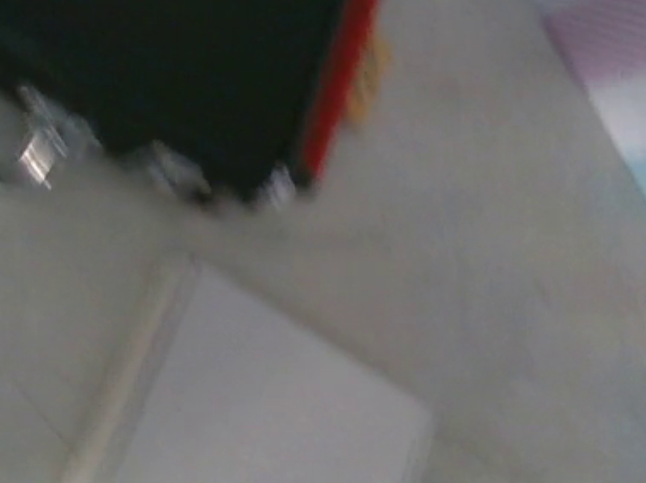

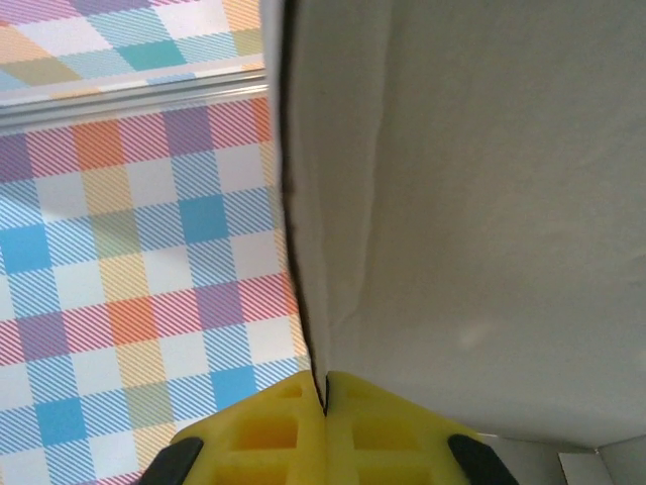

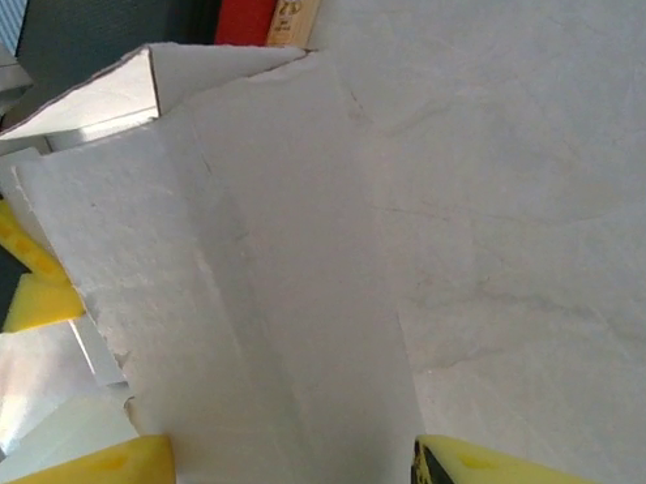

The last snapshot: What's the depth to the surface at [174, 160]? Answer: 7 cm.
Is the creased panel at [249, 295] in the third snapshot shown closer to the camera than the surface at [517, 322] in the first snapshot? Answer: Yep.
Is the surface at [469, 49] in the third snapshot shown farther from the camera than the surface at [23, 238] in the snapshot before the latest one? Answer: Nope.
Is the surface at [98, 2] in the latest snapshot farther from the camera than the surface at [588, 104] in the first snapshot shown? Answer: Nope.
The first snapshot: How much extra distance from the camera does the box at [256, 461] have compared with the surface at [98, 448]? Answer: 5 cm.
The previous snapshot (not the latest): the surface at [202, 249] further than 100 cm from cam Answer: Nope.
